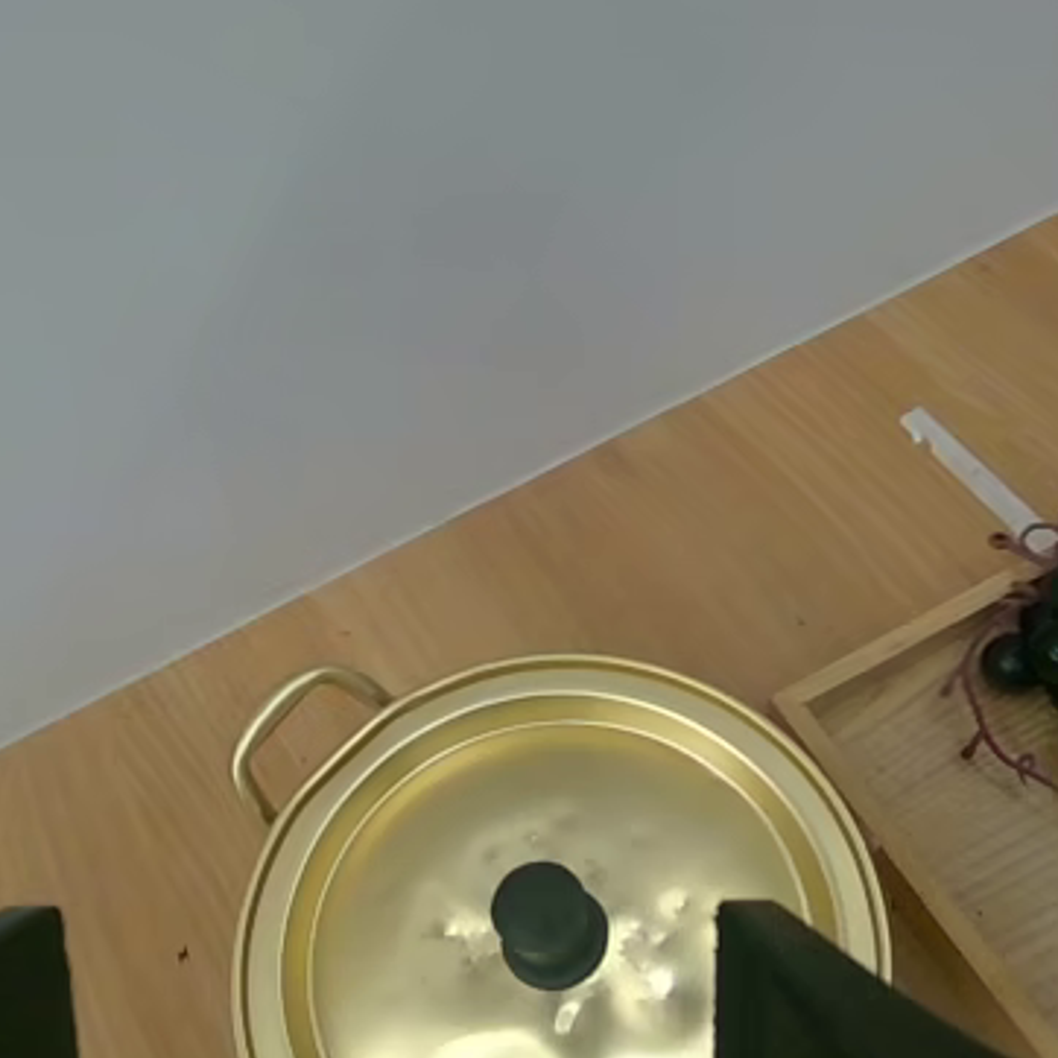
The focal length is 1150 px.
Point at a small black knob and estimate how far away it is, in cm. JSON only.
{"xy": [553, 927], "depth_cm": 27.1}
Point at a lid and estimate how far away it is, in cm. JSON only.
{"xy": [480, 936], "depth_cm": 29.7}
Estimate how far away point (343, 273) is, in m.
0.36
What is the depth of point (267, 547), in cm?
43.4
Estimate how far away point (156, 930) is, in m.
0.40
